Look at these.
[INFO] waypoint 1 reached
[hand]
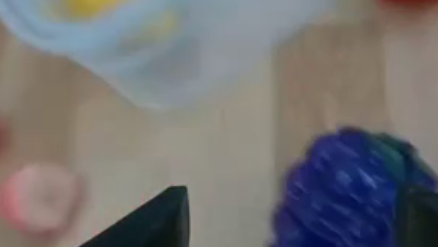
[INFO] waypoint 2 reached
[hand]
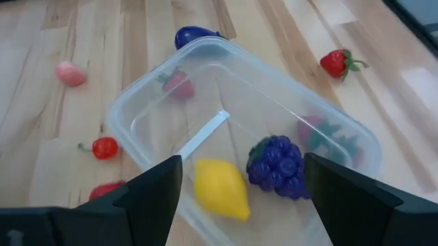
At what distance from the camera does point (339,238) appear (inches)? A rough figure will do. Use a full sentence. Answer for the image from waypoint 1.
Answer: Point (339,238) sits 6 in from the camera.
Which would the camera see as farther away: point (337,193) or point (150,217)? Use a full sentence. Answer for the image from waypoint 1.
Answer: From the camera's viewpoint, the farther of point (337,193) and point (150,217) is point (337,193).
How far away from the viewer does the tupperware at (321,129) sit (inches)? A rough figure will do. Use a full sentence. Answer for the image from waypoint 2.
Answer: The tupperware at (321,129) appears at a camera distance of 7 in.
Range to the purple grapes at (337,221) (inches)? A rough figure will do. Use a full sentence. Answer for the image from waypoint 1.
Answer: Measured from the camera, the purple grapes at (337,221) are 6 in away.
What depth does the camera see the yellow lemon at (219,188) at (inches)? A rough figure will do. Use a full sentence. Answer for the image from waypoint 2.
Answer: The distance from the camera to the yellow lemon at (219,188) is 7 in.
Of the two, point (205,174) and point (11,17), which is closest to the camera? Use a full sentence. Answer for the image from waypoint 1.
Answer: Between point (205,174) and point (11,17), the one that comes first in depth is point (11,17).
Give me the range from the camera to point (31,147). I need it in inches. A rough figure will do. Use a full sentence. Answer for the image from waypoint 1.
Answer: The range from the camera to point (31,147) is 9 in.
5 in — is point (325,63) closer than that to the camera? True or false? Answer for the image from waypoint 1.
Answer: False.
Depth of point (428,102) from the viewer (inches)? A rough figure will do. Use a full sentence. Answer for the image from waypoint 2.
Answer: Judging by eye, point (428,102) is 10 in from the camera.
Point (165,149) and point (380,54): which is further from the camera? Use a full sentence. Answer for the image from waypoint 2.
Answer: Between point (165,149) and point (380,54), the more distant from the lens is point (380,54).
